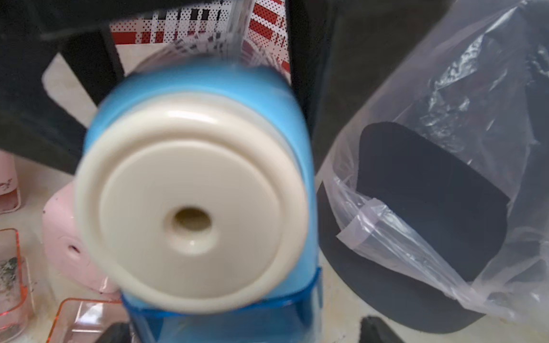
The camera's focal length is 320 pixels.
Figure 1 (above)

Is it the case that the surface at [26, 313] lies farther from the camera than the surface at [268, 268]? Yep
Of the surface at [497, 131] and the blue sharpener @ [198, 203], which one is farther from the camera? The surface at [497, 131]
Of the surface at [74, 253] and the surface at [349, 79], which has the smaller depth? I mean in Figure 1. The surface at [349, 79]
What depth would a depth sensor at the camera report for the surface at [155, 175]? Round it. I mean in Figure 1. 0.06m
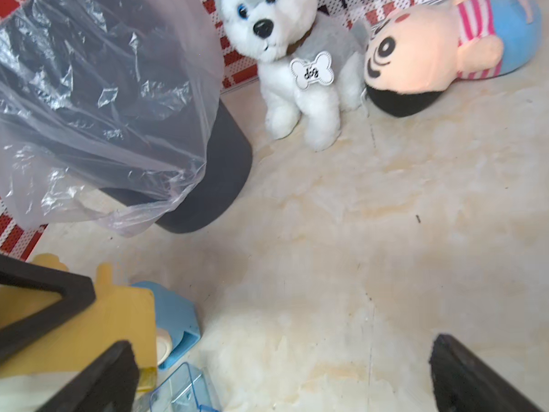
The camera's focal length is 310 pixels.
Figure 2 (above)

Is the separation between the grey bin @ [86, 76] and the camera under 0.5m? Yep
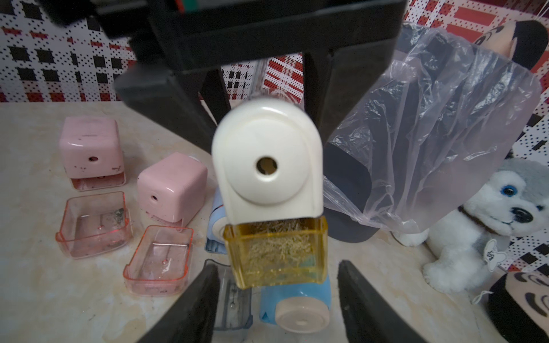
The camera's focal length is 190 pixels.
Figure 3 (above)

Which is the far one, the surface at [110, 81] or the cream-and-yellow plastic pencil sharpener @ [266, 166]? The surface at [110, 81]
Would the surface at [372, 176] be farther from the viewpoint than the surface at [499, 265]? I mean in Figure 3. Nope
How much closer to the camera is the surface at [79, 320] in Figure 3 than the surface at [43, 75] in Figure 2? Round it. 0.08m
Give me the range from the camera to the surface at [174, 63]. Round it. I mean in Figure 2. 0.29m
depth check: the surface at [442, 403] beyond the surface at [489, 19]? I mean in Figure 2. Nope
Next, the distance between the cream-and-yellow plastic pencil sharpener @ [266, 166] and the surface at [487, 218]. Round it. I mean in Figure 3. 0.38m
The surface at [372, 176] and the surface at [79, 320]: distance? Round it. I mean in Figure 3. 0.32m
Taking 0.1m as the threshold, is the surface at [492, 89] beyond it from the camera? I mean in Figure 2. Yep
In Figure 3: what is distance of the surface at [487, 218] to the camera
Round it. 0.28m
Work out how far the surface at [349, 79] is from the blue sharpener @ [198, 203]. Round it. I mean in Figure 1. 0.04m
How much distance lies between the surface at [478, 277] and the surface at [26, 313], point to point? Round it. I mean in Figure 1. 0.29m
